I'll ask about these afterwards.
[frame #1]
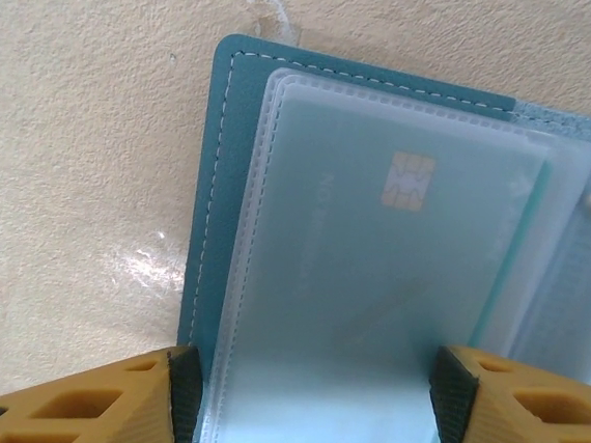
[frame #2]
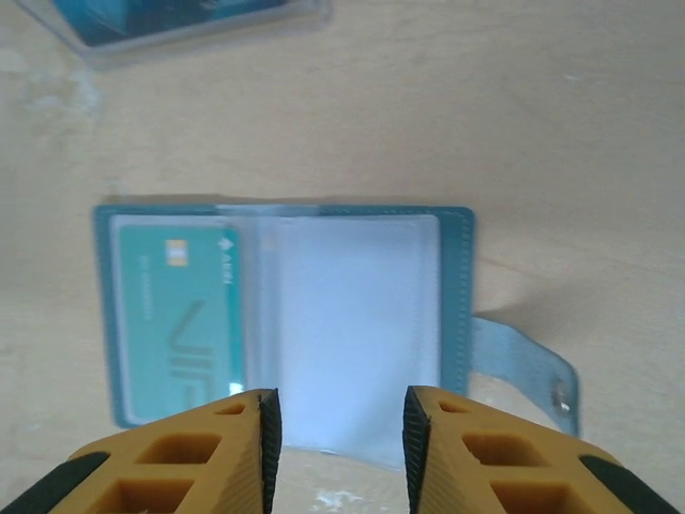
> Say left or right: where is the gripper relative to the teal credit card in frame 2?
right
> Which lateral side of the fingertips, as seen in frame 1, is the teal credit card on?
right
